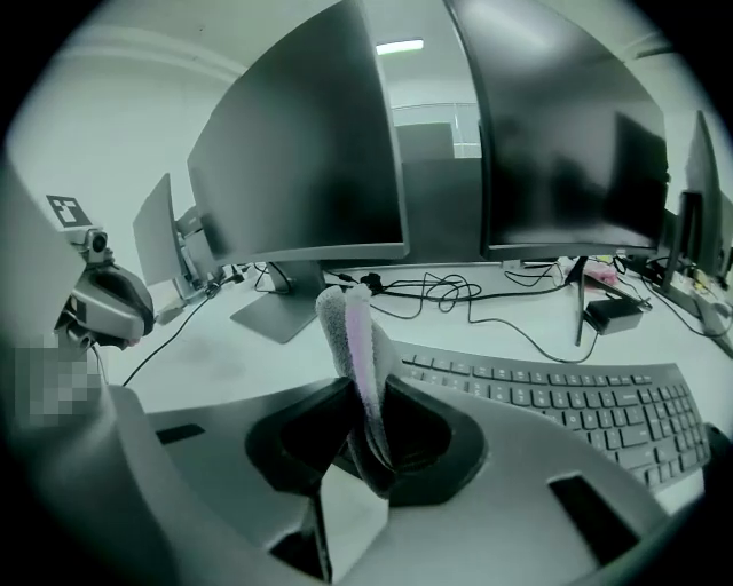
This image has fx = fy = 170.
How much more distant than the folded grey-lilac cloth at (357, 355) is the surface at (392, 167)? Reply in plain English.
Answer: Relative to the camera, the surface at (392, 167) is deeper than the folded grey-lilac cloth at (357, 355) by 5.0 cm.
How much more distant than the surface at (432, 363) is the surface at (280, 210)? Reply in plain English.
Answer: Relative to the camera, the surface at (280, 210) is deeper than the surface at (432, 363) by 5.9 cm.
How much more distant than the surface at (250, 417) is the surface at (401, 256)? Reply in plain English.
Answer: Relative to the camera, the surface at (401, 256) is deeper than the surface at (250, 417) by 12.0 cm.
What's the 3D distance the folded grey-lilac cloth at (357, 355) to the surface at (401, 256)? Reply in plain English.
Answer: Measured point to point, the folded grey-lilac cloth at (357, 355) and the surface at (401, 256) are 11.5 cm apart.
